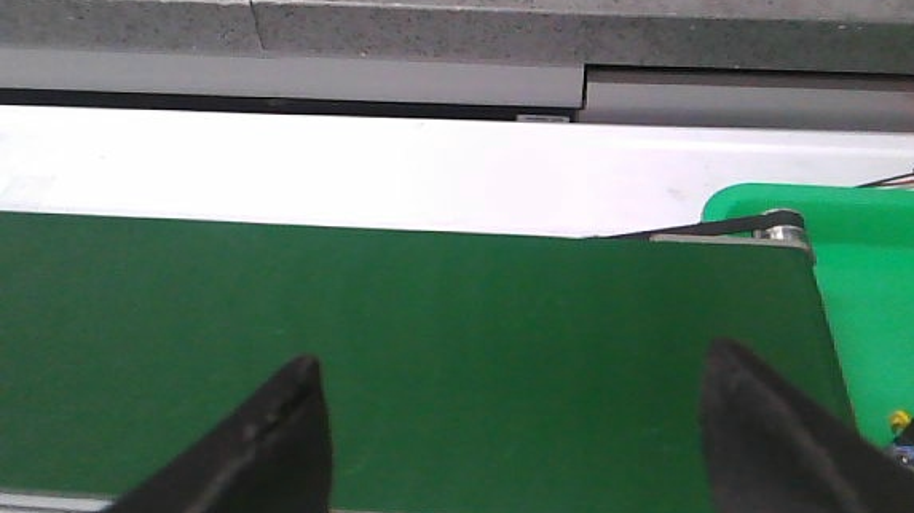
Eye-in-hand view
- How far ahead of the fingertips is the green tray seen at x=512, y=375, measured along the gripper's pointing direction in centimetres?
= 18.9
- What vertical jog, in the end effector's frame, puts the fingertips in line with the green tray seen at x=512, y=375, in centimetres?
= down 11.9
